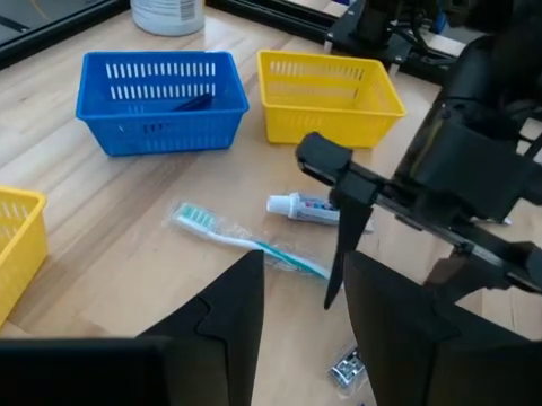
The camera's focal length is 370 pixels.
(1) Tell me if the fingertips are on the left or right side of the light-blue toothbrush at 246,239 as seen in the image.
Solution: right
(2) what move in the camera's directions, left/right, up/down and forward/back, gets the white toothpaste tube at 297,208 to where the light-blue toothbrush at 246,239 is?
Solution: left by 4.5 cm, down by 2.7 cm, back by 0.9 cm
